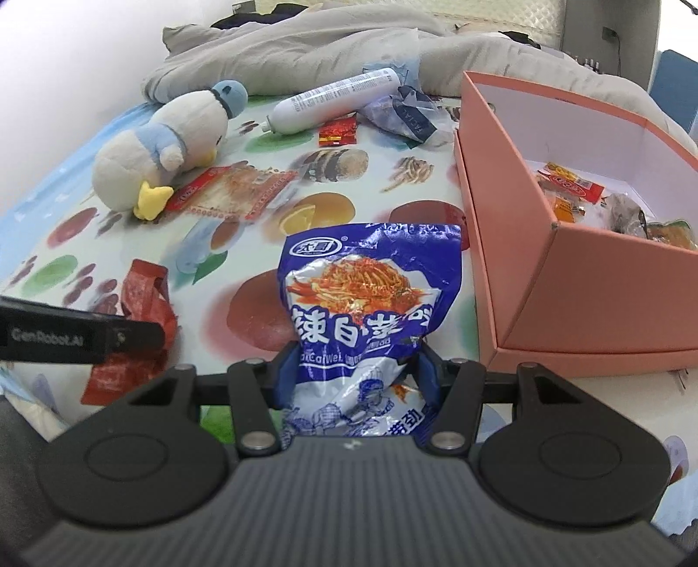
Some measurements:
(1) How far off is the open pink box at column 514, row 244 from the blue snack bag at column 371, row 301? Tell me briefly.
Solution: They're about 0.081 meters apart.
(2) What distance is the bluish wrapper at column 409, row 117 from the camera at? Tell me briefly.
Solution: The depth is 0.417 meters.
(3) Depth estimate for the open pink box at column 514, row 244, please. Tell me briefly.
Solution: It's 0.156 meters away.
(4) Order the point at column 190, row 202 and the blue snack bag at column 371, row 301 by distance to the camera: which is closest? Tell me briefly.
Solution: Closer: the blue snack bag at column 371, row 301
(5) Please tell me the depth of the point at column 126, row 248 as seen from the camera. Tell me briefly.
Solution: Looks like 0.305 meters.
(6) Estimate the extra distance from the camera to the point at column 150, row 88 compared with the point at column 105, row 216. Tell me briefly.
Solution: 0.345 meters more distance.
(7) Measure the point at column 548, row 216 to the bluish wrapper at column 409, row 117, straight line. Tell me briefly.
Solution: My estimate is 0.361 meters.
